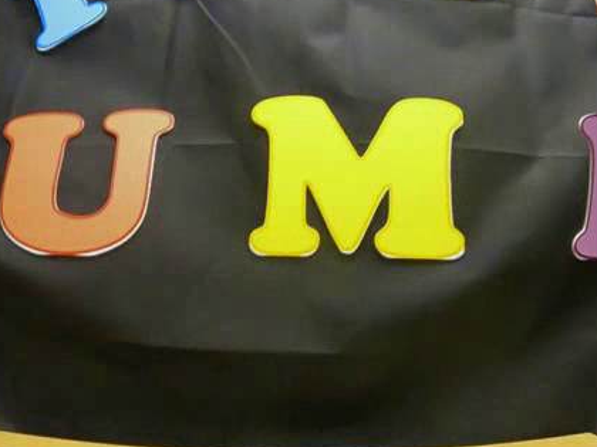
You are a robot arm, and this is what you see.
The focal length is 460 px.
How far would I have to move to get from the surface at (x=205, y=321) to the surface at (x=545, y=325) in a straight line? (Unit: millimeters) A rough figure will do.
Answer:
About 495 mm
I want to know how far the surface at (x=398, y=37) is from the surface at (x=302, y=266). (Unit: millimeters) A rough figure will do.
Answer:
About 397 mm
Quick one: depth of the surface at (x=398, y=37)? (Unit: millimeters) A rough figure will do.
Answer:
About 601 mm
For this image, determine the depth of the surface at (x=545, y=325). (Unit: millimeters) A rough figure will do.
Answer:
About 594 mm
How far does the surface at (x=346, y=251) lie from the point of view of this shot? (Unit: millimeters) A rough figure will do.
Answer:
About 584 mm
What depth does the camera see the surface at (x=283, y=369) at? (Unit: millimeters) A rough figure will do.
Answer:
About 578 mm
